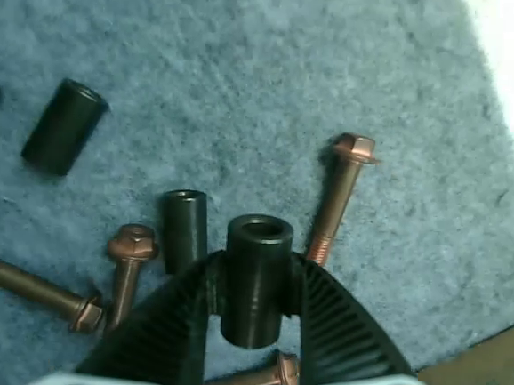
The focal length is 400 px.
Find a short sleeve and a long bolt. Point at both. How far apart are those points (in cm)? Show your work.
Short sleeve: pixel (183, 228), depth ≈ 16.2 cm
Long bolt: pixel (337, 196), depth ≈ 17.1 cm
Gap across the image ≈ 6.5 cm
Depth gap = 17.1 - 16.2 = 0.9 cm
Total distance = sqrt(gap across the image^2 + depth gap^2) = sqrt(6.5^2 + 0.9^2) = 6.6 cm
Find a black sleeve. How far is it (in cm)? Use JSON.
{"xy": [258, 303], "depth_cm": 11.3}
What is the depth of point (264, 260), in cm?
10.9
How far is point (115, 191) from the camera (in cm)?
17.0
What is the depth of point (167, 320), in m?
0.093
